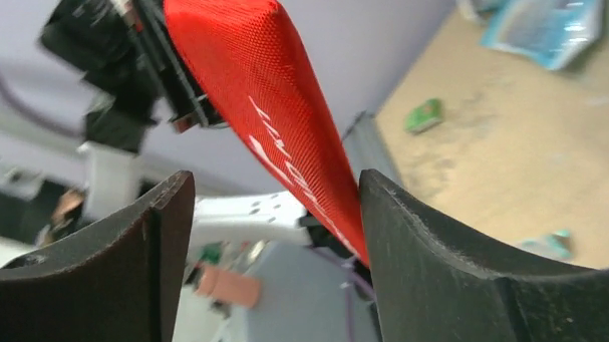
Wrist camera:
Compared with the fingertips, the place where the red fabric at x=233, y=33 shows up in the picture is higher.
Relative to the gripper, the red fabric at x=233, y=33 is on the left.
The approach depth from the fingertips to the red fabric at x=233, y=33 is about 1.4 centimetres.
